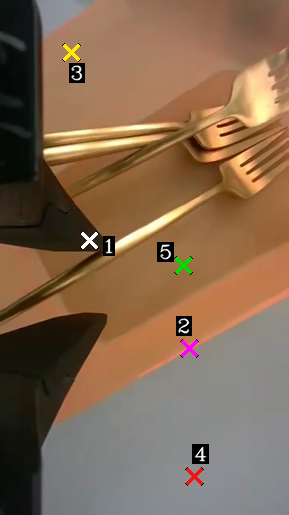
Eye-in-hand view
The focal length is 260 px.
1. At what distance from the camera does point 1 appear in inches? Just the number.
3.4
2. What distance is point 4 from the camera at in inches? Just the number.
5.7
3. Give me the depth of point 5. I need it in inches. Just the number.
5.9
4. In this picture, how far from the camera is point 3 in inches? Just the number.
6.5
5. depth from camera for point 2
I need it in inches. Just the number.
5.8
